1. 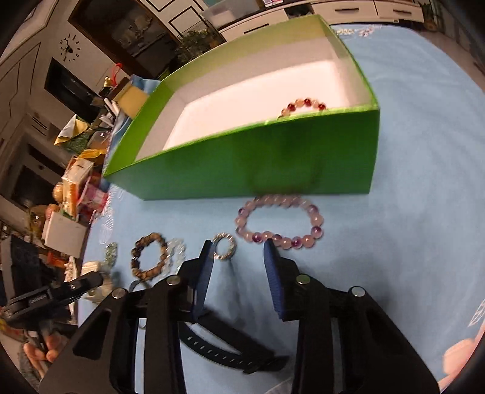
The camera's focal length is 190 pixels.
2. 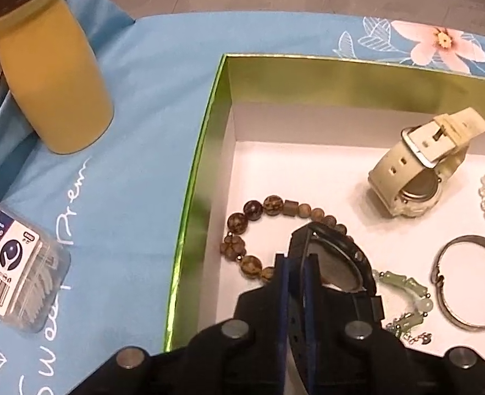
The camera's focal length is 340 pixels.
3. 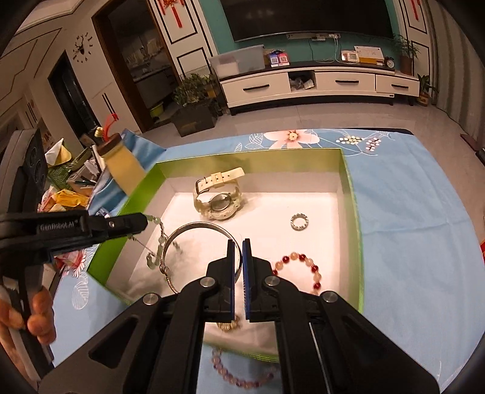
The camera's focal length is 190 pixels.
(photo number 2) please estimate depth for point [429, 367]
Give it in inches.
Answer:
roughly 2.6 inches
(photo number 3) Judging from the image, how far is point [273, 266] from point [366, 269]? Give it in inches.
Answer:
roughly 4.1 inches
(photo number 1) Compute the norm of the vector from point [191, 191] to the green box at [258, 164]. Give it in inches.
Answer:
roughly 3.5 inches
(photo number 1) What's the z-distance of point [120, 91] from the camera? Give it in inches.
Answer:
roughly 11.5 inches
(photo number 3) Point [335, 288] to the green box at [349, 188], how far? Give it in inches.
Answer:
roughly 3.8 inches
